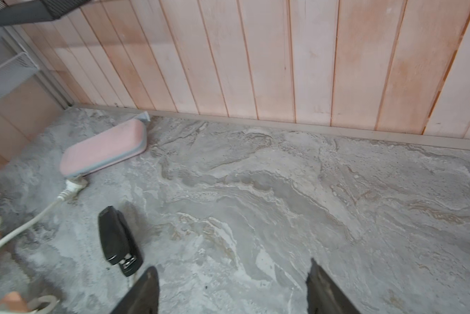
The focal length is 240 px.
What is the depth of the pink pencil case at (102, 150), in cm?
45.2
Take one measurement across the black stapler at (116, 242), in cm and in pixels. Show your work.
Real size ~ 10.3 cm
Edge pixels: (101, 210), (131, 274)
Size in the image = sqrt((131 - 101)**2 + (274 - 210)**2) = 71 px
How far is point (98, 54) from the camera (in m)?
0.556
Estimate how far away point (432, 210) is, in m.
0.287
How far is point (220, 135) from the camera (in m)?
0.467
